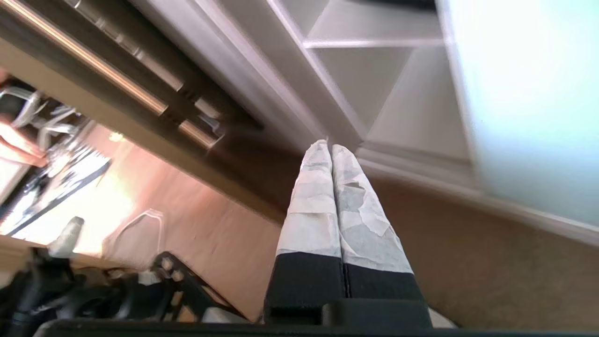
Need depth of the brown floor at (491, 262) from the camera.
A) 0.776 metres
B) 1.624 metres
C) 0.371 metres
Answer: A
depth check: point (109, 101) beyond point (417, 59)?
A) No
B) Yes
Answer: A
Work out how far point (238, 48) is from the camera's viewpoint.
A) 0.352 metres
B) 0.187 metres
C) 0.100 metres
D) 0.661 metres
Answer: D
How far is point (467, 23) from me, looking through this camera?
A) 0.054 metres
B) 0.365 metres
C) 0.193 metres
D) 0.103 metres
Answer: B
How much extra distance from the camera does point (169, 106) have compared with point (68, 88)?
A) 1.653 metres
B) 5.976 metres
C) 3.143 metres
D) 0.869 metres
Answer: D
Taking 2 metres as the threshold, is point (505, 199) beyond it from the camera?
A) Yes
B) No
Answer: B
